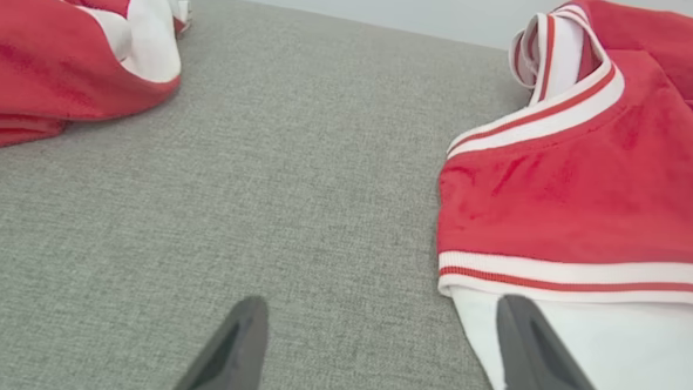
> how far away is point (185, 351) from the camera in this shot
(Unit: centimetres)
The depth is 17.5 cm.
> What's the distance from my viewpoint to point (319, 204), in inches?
About 9.2 in.
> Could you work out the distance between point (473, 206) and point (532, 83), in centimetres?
Somewhere around 12.4 cm.
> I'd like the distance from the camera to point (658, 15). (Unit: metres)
Close to 0.308 m.
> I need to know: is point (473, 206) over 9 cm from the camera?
Yes.
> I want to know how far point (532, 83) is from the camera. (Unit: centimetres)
It's roughly 32.1 cm from the lens.
